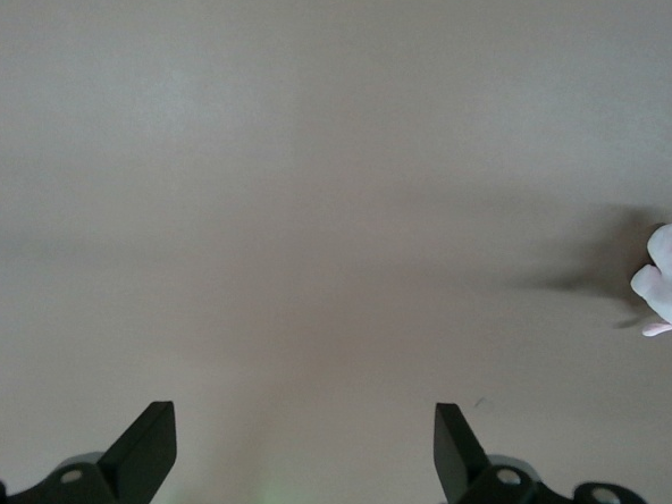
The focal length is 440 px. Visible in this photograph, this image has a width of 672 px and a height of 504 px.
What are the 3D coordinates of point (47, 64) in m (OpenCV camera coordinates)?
(-0.334, -0.217, 0.507)

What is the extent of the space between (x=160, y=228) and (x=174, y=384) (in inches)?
8.72

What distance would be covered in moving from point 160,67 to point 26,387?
18.97 inches

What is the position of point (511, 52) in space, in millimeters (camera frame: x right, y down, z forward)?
(198, -224, 499)

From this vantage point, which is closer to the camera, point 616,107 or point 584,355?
point 616,107

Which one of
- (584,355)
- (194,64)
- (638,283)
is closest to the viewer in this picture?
(194,64)

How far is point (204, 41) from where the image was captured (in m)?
0.499

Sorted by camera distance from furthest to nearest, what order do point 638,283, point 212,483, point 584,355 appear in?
point 212,483, point 584,355, point 638,283

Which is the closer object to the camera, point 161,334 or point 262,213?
point 262,213

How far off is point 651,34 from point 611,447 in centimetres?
54.1

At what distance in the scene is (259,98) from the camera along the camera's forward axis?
0.514 metres

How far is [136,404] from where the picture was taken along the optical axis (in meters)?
0.617

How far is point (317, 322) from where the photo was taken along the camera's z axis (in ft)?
1.911

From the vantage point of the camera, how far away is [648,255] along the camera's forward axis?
1.817ft

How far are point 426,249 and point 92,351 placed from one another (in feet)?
1.551

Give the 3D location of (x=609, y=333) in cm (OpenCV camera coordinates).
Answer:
(36.3, 10.8, 58.1)

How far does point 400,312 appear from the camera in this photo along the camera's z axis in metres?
0.577

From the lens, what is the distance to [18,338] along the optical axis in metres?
0.594

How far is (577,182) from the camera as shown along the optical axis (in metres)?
0.533

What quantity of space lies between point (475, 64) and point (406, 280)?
0.267 meters

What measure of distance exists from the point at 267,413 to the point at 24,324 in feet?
1.160

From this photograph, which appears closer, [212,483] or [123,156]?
[123,156]

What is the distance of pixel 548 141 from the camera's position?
0.522 m
